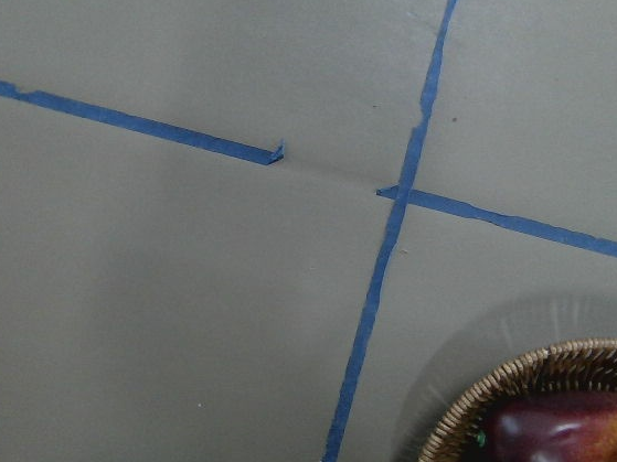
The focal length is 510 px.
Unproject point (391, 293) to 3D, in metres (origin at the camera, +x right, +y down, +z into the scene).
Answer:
(0.056, 0.043, 0.344)

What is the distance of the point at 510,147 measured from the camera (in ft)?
1.122

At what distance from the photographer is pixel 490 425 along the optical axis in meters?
0.299

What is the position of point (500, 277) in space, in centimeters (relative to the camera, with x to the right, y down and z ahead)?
(13.0, 3.1, 34.2)

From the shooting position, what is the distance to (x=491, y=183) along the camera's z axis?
34.2 cm

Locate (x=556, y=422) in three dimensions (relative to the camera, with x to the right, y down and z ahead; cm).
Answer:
(14.2, 11.0, 28.5)

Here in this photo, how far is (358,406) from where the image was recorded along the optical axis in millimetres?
344

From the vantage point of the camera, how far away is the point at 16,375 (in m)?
0.348

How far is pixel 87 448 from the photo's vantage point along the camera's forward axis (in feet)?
1.139

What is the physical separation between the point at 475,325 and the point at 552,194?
103mm

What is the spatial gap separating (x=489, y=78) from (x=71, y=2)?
0.286 meters

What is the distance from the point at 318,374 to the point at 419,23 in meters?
0.247

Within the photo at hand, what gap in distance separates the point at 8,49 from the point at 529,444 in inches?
16.29

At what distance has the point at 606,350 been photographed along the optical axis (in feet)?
0.982

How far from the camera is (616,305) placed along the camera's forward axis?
1.116 ft

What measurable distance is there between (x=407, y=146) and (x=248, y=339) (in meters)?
0.169

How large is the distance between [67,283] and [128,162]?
92mm

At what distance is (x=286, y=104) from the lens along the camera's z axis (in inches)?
13.59
